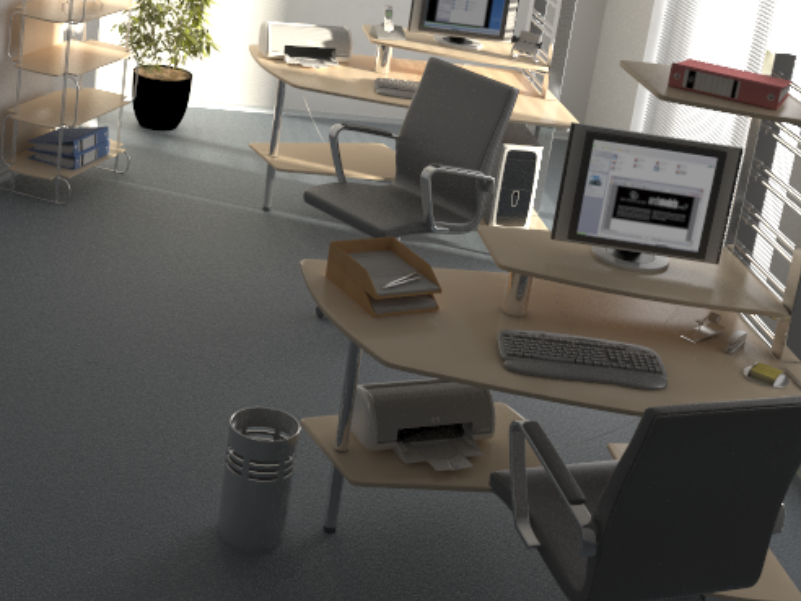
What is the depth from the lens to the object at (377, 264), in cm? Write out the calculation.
Edges: (329, 276), (432, 268)
Actual size parallel to the image plane ≈ 31.3 cm
Size in the image = √((432 − 329)² + (276 − 268)²) = 103 px
Focal length ≈ 1440 px
Depth = focal length × actual size / size in the image = 1440 × 31.3 / 103 = 437.6 cm
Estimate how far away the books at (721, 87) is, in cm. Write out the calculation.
Edges: (669, 71), (787, 95)
Actual size parallel to the image plane ≈ 35.8 cm
Size in the image = √((787 − 669)² + (95 − 71)²) = 120 px
Depth = focal length × actual size / size in the image = 1440 × 35.8 / 120 = 429.6 cm
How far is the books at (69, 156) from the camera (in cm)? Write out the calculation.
Edges: (28, 156), (108, 154)
Actual size parallel to the image plane ≈ 39.0 cm
Size in the image = √((108 − 28)² + (156 − 154)²) = 80 px
Depth = focal length × actual size / size in the image = 1440 × 39.0 / 80 = 702.0 cm
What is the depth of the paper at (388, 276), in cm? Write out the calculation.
Edges: (350, 256), (436, 290)
Actual size parallel to the image plane ≈ 28.1 cm
Size in the image = √((436 − 350)² + (290 − 256)²) = 92 px
Depth = focal length × actual size / size in the image = 1440 × 28.1 / 92 = 439.8 cm
